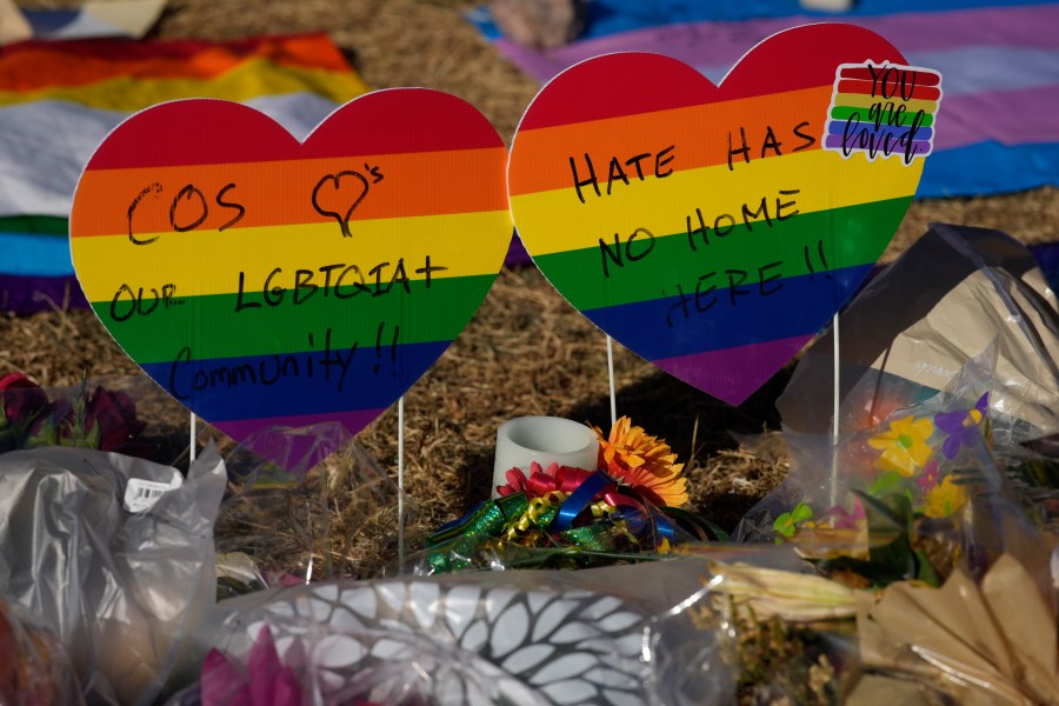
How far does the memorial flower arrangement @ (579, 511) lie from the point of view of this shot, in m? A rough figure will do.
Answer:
1.41 m
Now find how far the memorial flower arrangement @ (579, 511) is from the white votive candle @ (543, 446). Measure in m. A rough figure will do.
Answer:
0.13 m
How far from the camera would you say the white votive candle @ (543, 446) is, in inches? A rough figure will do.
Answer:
60 in
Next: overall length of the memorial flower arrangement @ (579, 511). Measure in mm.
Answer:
205 mm
